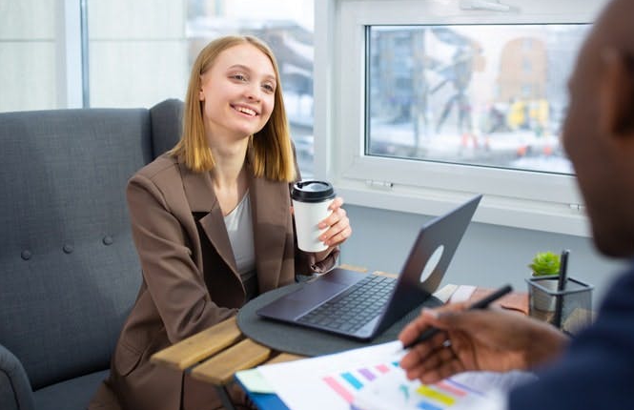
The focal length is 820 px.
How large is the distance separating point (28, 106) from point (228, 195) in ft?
5.60

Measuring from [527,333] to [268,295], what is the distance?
0.65 m

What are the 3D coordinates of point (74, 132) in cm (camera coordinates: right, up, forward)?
(-62, 19, 208)

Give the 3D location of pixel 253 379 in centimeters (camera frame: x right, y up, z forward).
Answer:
(-9, -24, 115)

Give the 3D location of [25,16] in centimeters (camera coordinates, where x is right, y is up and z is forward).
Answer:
(-115, 74, 322)

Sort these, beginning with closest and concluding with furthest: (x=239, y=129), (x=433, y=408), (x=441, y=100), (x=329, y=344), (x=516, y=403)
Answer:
(x=516, y=403) → (x=433, y=408) → (x=329, y=344) → (x=239, y=129) → (x=441, y=100)

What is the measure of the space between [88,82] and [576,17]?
193 cm

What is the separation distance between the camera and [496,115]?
228 cm

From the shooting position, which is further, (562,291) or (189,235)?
(189,235)

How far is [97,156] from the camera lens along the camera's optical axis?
2.10 meters

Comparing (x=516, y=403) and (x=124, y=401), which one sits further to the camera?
(x=124, y=401)

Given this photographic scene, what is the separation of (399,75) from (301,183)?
91 cm

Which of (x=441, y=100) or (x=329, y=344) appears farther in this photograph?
(x=441, y=100)

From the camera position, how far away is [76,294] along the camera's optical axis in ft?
6.56

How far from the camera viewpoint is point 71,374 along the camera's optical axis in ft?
6.51

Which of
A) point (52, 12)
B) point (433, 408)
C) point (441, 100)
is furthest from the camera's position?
point (52, 12)

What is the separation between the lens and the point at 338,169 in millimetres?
2572

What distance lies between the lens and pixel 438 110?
2.38 m

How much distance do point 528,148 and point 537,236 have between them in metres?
0.25

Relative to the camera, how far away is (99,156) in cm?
210

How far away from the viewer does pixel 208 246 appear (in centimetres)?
177

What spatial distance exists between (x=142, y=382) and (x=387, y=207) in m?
0.98

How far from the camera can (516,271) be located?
2226 mm
